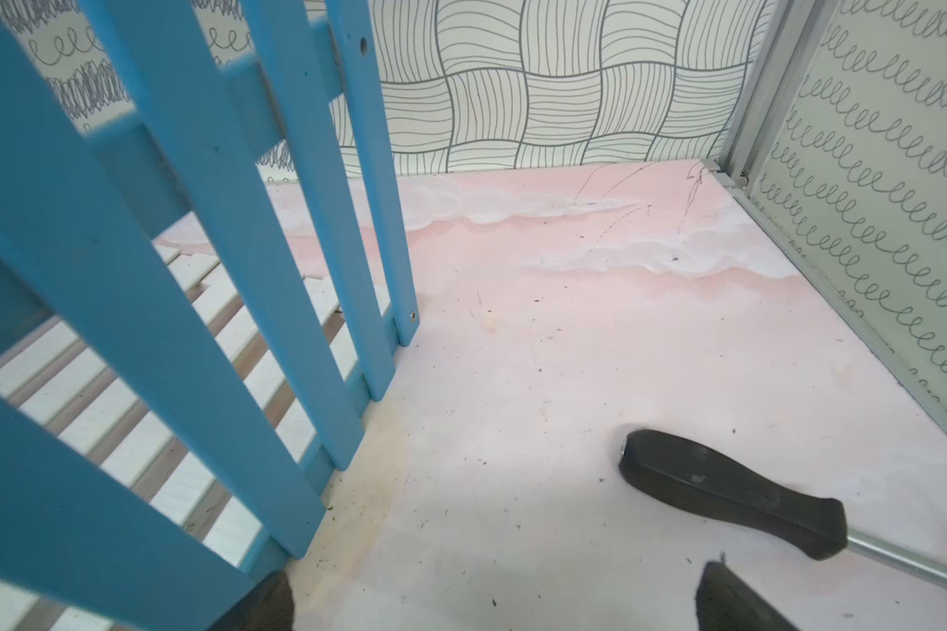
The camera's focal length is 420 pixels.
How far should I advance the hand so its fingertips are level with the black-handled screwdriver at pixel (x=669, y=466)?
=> approximately 3.0 in
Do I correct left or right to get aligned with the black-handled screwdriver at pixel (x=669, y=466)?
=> right
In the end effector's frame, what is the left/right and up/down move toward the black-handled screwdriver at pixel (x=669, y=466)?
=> 3.0 in to the right, 1.2 in down
